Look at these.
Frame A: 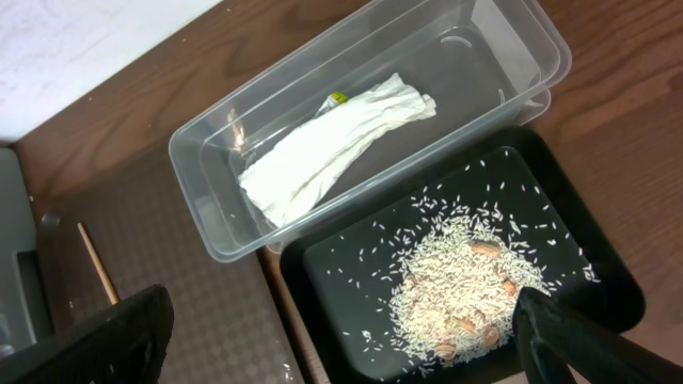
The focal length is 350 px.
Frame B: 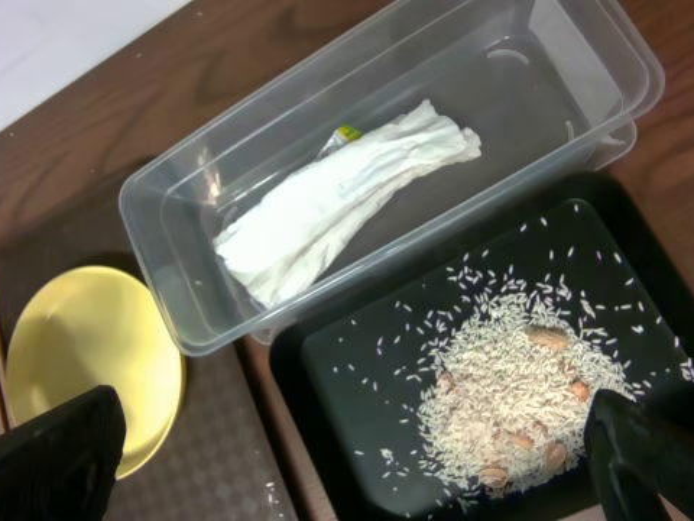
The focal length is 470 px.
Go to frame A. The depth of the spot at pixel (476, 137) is 12.3 inches.
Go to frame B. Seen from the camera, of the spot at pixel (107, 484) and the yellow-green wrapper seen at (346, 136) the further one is the yellow-green wrapper seen at (346, 136).
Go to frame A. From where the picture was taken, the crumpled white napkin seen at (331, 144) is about 13.4 inches away.
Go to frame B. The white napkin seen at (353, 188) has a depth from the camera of 13.3 inches.
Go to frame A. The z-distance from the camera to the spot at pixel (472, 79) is 13.6 inches.
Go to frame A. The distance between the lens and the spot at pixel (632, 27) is 12.6 inches.
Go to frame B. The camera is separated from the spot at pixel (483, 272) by 13.7 inches.
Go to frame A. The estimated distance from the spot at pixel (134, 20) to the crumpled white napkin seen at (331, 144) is 11.7 inches.
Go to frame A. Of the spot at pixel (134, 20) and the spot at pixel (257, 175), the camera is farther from the spot at pixel (134, 20).
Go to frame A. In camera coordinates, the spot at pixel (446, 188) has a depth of 13.7 inches.
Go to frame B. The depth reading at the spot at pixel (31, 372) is 17.5 inches.
